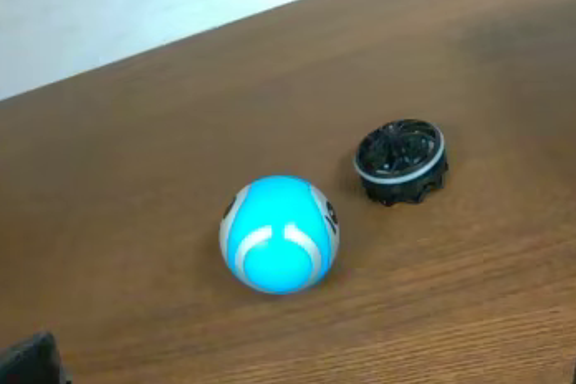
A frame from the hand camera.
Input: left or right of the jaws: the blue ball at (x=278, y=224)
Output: My answer: left.
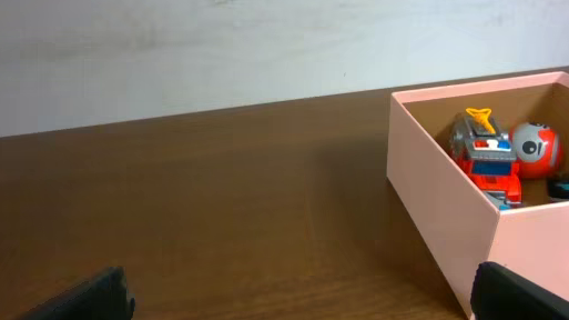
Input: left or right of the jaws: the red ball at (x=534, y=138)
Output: My answer: right.
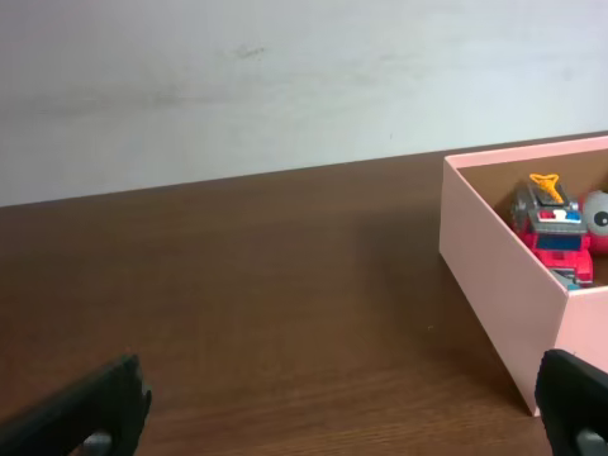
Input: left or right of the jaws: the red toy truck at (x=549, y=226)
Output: My answer: right.
